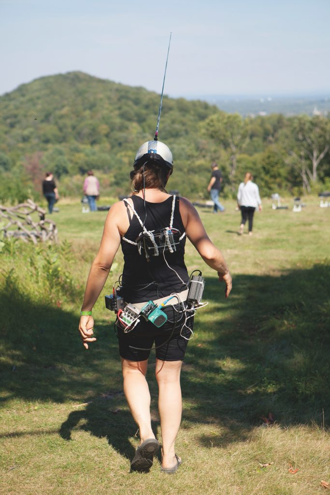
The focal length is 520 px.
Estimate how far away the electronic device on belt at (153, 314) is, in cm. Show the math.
Edge pixels: (143, 306), (165, 322)
True span ≈ 16.6 cm
Span in pixels = √((165 − 143)² + (322 − 306)²) = 27 px
Depth = focal length × true span ÷ span in pixels = 520 × 16.6 ÷ 27 = 319.7 cm
